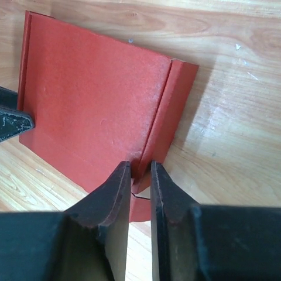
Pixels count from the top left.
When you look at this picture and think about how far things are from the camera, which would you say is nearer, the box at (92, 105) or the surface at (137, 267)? the box at (92, 105)
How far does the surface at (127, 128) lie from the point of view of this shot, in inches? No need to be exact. about 6 inches
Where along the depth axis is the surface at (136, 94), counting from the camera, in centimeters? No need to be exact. about 14 centimeters
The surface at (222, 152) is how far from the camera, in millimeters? about 142 millimeters
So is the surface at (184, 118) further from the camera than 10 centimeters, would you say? yep
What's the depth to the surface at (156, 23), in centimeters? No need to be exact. about 15 centimeters
